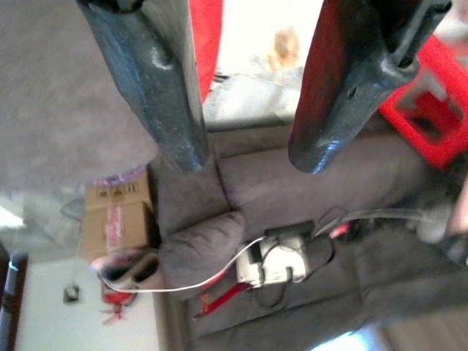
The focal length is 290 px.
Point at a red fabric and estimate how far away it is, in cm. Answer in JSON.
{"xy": [207, 11], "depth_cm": 31.2}
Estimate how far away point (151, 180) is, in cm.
119.9
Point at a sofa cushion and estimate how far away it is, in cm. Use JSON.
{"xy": [197, 251], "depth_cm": 85.9}
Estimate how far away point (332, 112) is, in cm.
6.8
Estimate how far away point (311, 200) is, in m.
1.05
